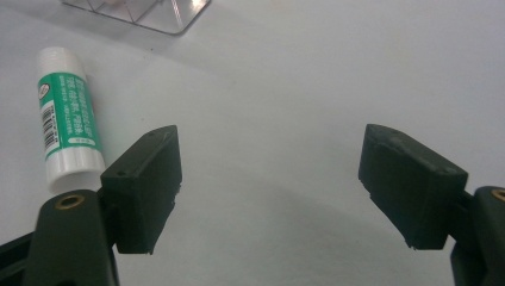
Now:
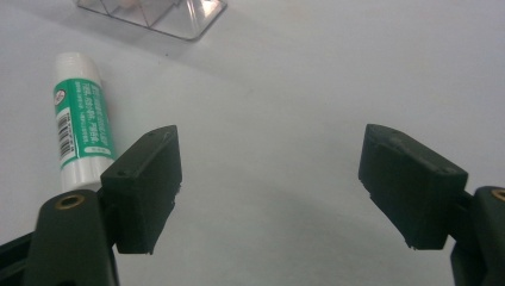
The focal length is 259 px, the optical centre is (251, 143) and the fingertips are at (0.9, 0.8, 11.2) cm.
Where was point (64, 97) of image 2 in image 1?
[48, 90]
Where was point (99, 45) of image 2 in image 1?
[84, 41]
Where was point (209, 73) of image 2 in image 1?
[193, 66]
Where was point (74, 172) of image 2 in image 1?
[58, 161]
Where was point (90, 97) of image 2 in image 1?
[74, 90]
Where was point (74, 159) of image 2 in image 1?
[58, 149]
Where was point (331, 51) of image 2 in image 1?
[316, 46]
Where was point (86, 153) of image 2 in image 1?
[70, 143]
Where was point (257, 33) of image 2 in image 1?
[241, 28]
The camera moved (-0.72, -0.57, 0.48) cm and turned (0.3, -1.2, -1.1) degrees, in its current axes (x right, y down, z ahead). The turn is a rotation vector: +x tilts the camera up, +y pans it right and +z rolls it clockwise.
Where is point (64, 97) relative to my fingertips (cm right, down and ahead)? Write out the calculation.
In image 1: (48, 90)
Lens distortion: small
Without the rotation = (48, 90) rotated by (-0.3, 1.2, 1.1) degrees = (58, 88)
Shift in y = 88 - 97 = -9 px, too small to triangulate
Depth by eye ≈ 14.1 cm
Right of the camera ≈ -10.3 cm
Down from the camera ≈ -2.6 cm
Offset = (right, down, depth) - fingertips = (-10.3, -2.6, 14.1) - (0.9, 0.8, 11.2) = (-11.2, -3.4, 2.9) cm
Between the fingers? no
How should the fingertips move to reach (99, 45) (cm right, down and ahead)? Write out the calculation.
In image 1: (84, 41)
Lens distortion: small
Without the rotation = (84, 41) rotated by (-0.3, 1.2, 1.1) degrees = (94, 41)
Shift in x = 94 - 99 = -5 px, too small to triangulate
Depth by eye ≈ 20.0 cm
Right of the camera ≈ -11.9 cm
Down from the camera ≈ -7.6 cm
Offset = (right, down, depth) - fingertips = (-11.9, -7.6, 20.0) - (0.9, 0.8, 11.2) = (-12.8, -8.4, 8.8) cm
Between the fingers? no
